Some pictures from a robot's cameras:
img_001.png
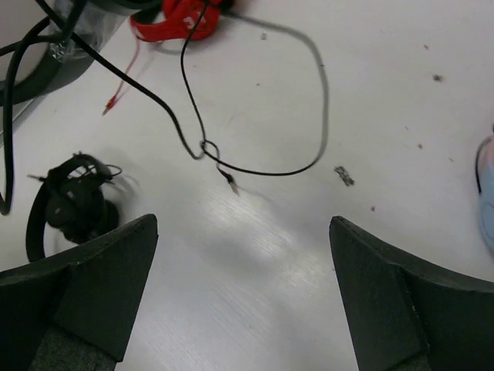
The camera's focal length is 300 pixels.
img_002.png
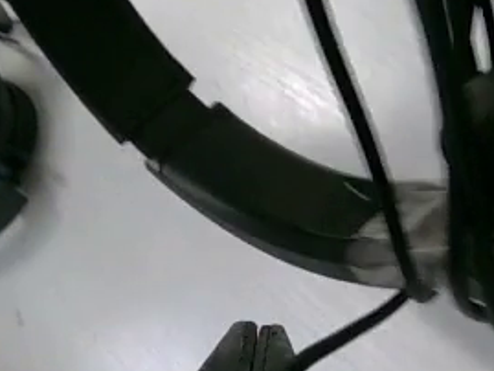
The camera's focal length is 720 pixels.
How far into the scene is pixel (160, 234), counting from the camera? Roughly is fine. 40 centimeters.
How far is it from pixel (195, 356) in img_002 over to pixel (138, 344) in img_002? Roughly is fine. 4 centimeters.
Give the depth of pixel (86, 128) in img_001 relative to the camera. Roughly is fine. 50 centimeters.
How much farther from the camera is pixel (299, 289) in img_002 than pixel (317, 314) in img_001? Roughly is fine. 6 centimeters.
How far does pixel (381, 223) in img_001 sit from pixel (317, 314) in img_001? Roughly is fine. 11 centimeters.
